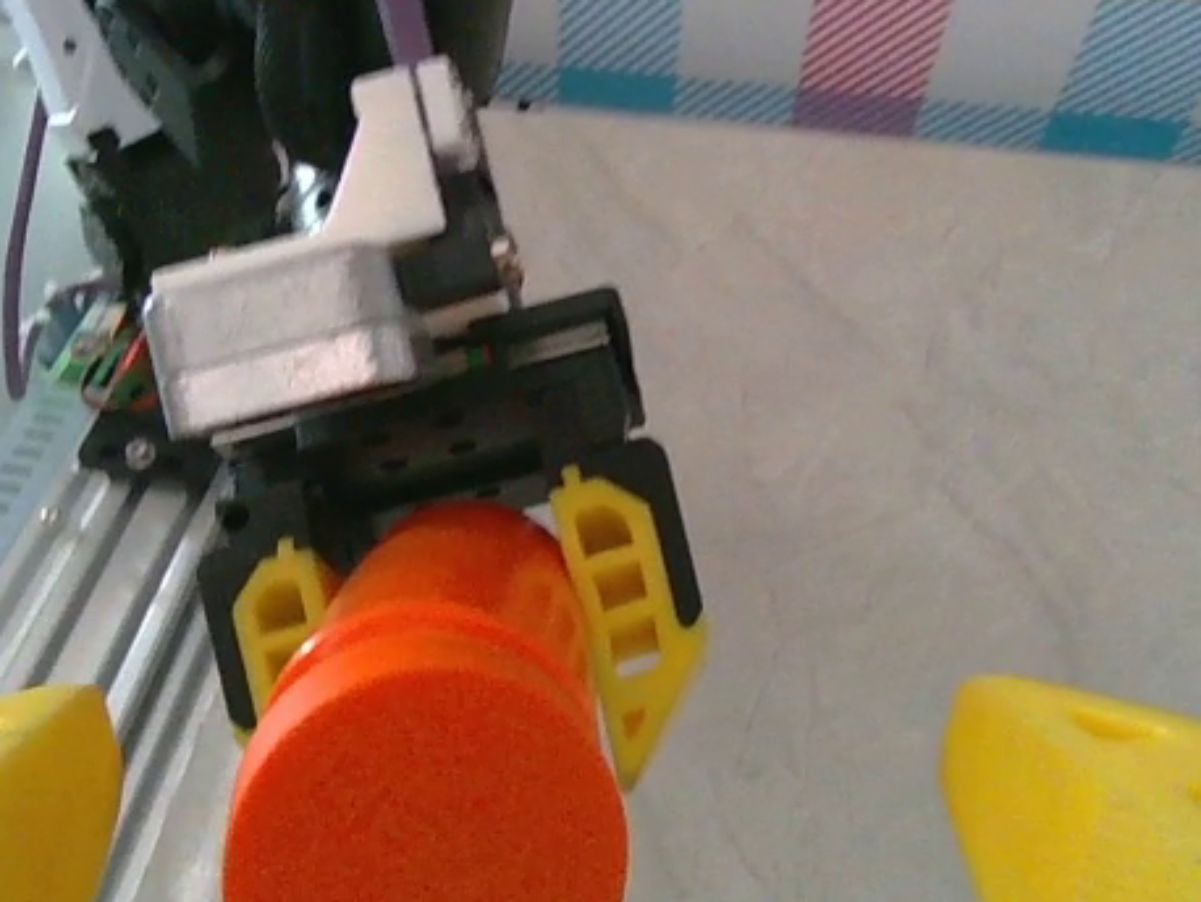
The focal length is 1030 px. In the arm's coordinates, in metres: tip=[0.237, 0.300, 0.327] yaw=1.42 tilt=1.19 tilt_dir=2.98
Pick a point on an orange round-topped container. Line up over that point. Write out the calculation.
Orange round-topped container: pixel (428, 827)
Going straight down, the gripper lands at: (526, 867)
Error right in the image ≈ -0.012 m
Error up in the image ≈ 0.004 m
Image right, in the arm's axes = (cos(yaw), sin(yaw)) = (cos(1.42), sin(1.42)) = (0.150, 0.989)
Image up, in the arm's axes = (-sin(yaw), cos(yaw)) = (-0.989, 0.150)
Move = error right * image right + error up * image up = -0.012 * (0.150, 0.989) + 0.004 * (-0.989, 0.150) = (-0.006, -0.011) m
Target = tip + move = (0.237, 0.300) + (-0.006, -0.011) = (0.231, 0.289) m
Distance to move = sqrt((-0.006)^2 + (-0.011)^2) = 0.013 m
Lined up before the move (within 0.02 m)? 0.013 < 0.02, so yes
